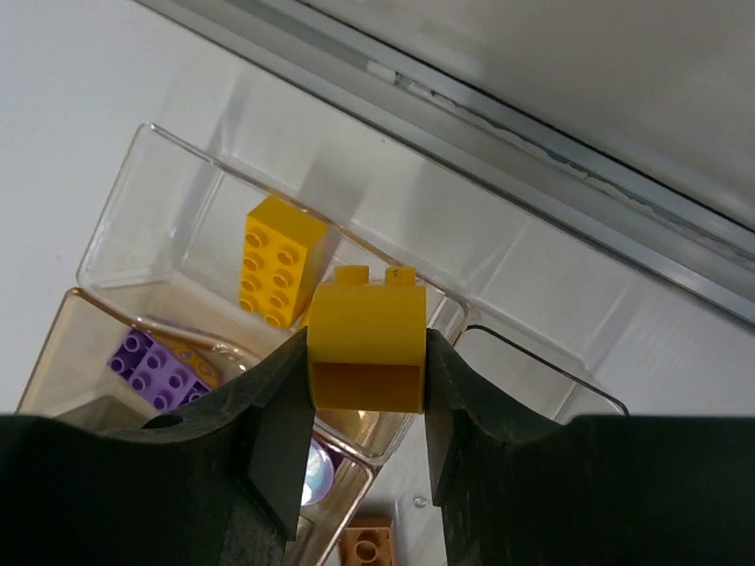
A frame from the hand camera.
(1) What does the yellow lego located at 366,335 measure across?
Solution: Maybe 3.3 centimeters.
(2) In this picture, how far from the camera is the yellow lego located at 366,335?
Solution: 12.9 centimeters.
